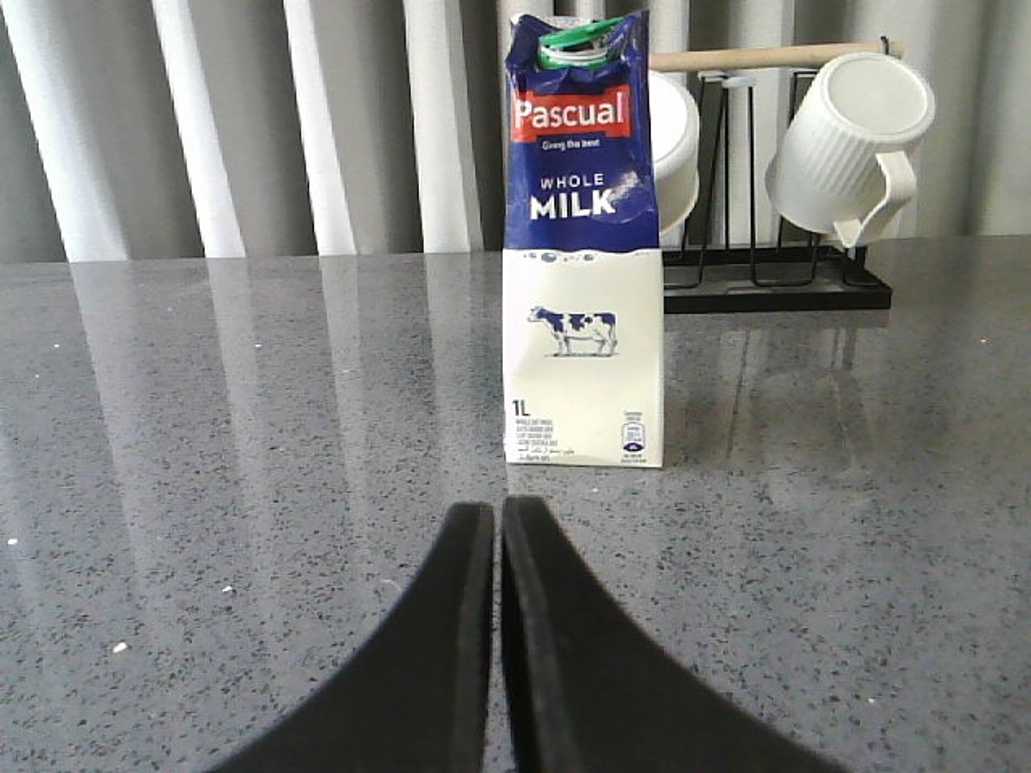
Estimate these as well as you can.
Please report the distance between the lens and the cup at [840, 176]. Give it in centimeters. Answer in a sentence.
The range from the camera to the cup at [840, 176] is 51.4 cm.
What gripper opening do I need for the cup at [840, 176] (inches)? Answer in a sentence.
Side to side, the width of the cup at [840, 176] is about 3.4 in.
